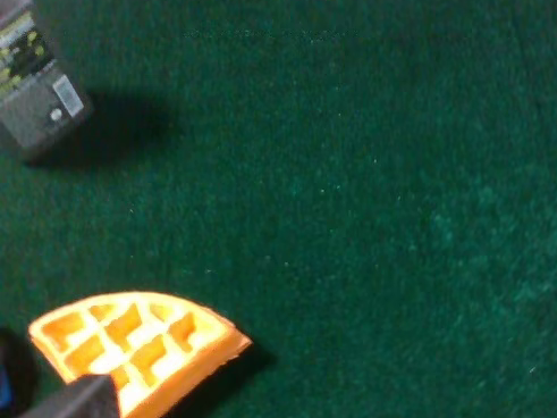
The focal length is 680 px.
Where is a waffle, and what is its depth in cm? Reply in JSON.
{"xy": [157, 342], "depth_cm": 36.2}
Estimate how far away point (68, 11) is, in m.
0.512
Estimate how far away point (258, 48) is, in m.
0.496
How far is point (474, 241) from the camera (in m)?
0.425
